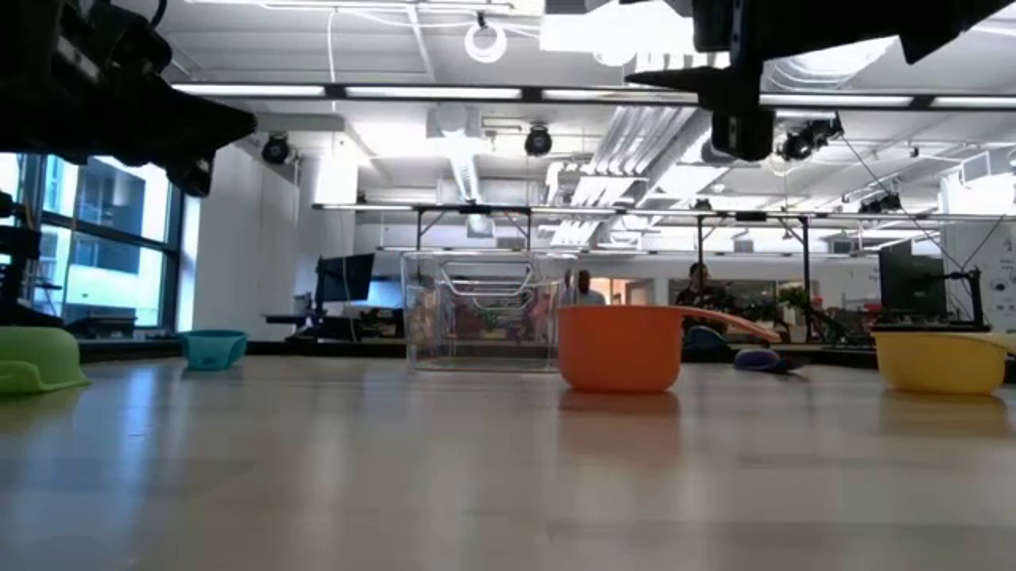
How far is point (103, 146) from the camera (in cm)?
37.2
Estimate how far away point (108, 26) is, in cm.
37.5
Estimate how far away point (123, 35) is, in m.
0.381
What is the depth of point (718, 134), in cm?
40.3
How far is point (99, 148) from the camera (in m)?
0.375
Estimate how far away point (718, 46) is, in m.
0.401
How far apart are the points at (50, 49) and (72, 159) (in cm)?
12.8
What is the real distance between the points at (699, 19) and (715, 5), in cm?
1.8
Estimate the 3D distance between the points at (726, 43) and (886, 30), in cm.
10.0
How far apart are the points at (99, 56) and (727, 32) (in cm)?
45.5
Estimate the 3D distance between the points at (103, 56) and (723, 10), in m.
0.448
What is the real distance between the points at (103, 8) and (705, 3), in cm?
44.7
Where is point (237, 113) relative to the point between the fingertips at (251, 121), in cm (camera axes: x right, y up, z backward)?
-0.8, 0.4, 0.6
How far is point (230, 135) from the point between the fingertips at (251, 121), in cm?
1.9
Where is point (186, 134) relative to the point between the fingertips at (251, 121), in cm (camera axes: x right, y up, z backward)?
-3.7, -1.6, 2.1
